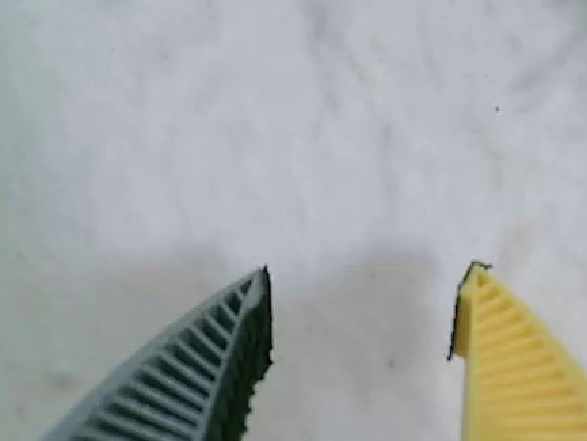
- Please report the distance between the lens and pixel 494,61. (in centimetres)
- 16 centimetres.
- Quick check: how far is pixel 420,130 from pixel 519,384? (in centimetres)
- 8 centimetres.
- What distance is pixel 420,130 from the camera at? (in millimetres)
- 160 millimetres.
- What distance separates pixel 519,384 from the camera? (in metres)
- 0.10 metres.
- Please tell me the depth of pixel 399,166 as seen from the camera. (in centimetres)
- 16 centimetres.
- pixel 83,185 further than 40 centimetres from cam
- No.
